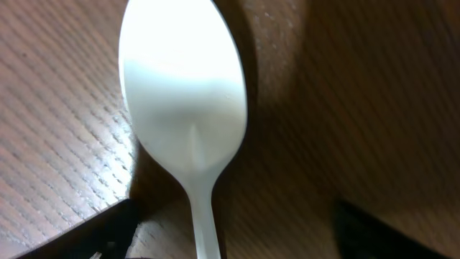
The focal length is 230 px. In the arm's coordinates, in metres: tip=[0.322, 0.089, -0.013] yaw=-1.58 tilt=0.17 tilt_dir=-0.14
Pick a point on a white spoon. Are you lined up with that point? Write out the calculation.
White spoon: pixel (182, 78)
Spot straight below the gripper: (229, 211)
Gap right in the picture ≈ -0.014 m
Gap up in the picture ≈ 0.054 m
Picture right, in the arm's axes = (cos(yaw), sin(yaw)) = (cos(-1.58), sin(-1.58)) = (-0.009, -1.000)
Picture up, in the arm's axes = (-sin(yaw), cos(yaw)) = (1.000, -0.009)
Move = gap right × picture right + gap up × picture up = -0.014 × (-0.009, -1.000) + 0.054 × (1.000, -0.009) = (0.054, 0.014) m
Target = tip + move = (0.322, 0.089) + (0.054, 0.014) = (0.376, 0.103) m
Distance to move = √(0.054² + 0.014²) = 0.056 m
Lined up (within 0.02 m)? 0.056 ≥ 0.02, so no
